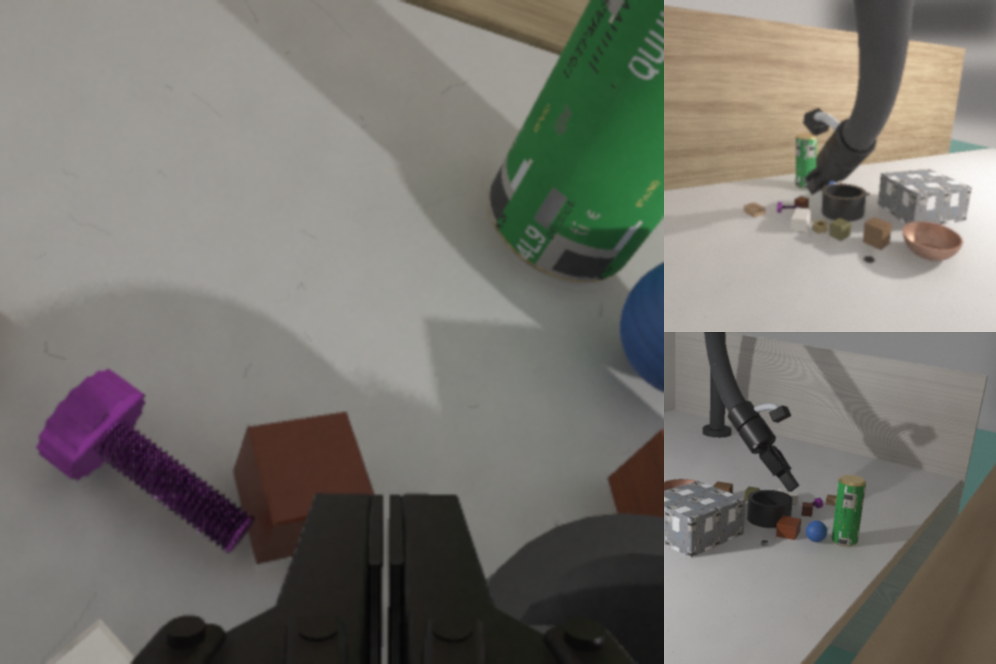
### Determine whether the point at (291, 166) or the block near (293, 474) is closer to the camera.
the block near (293, 474)

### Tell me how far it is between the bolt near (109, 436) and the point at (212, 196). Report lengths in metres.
around 0.09 m

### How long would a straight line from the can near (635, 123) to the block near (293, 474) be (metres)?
around 0.13 m

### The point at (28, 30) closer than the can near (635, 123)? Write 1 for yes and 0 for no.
0

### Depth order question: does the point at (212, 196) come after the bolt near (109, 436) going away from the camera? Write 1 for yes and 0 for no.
1

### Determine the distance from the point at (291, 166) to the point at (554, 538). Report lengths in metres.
around 0.15 m

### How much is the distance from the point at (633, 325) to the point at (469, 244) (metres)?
around 0.06 m

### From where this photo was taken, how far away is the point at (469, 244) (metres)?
around 0.27 m

